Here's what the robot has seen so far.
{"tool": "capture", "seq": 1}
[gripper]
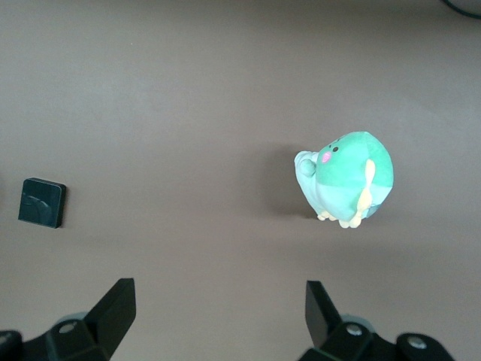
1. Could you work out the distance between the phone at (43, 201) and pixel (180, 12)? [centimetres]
43.3 centimeters
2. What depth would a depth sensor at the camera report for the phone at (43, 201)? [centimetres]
54.4 centimeters
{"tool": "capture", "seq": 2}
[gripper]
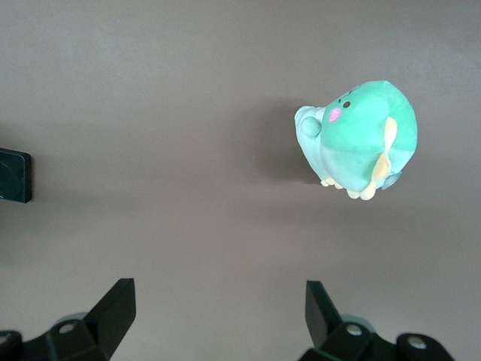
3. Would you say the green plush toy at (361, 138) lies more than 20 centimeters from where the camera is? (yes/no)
yes
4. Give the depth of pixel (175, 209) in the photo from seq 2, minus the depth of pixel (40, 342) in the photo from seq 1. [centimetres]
40.4 centimeters
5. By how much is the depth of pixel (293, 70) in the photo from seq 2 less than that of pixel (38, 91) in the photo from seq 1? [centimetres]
8.4 centimeters
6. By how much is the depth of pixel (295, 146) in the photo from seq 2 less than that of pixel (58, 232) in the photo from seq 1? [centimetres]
8.4 centimeters
